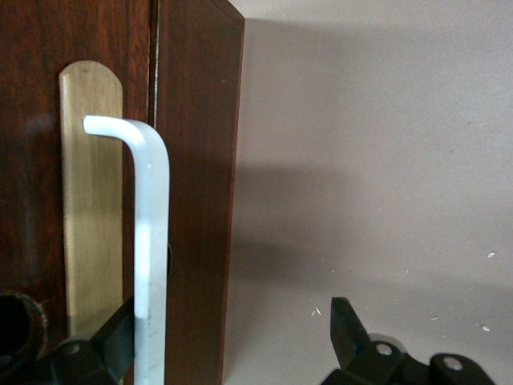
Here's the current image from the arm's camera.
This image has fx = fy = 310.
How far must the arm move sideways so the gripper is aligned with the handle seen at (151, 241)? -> Left by 3.1 centimeters.
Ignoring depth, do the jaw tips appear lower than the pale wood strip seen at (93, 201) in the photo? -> Yes.
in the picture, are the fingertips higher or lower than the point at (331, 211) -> Lower.
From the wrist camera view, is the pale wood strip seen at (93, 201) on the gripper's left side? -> Yes.
